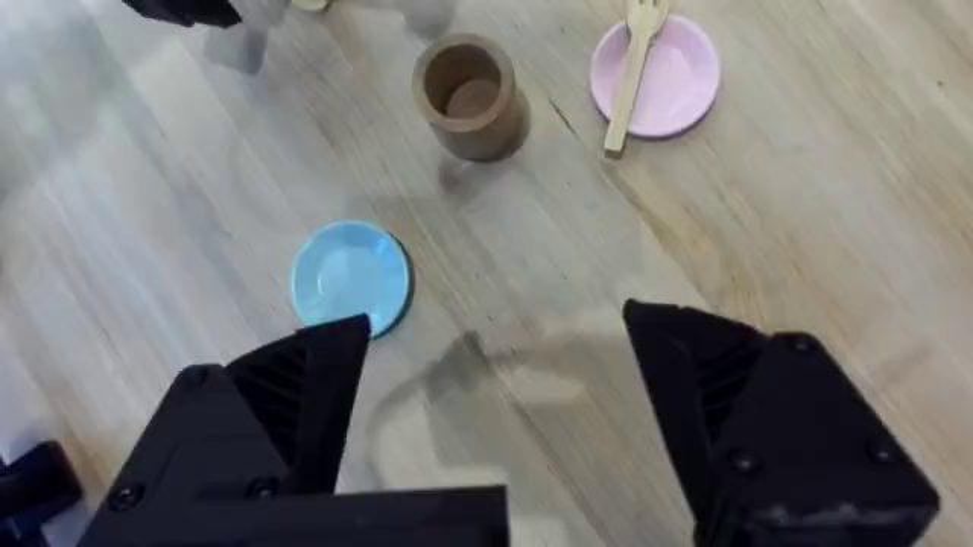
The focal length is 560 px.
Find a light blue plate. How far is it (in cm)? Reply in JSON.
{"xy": [350, 274], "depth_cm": 36.5}
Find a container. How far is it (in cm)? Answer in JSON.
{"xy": [467, 93], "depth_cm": 36.4}
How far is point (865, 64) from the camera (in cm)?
34.2
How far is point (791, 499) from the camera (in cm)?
9.9
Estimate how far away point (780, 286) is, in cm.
33.7
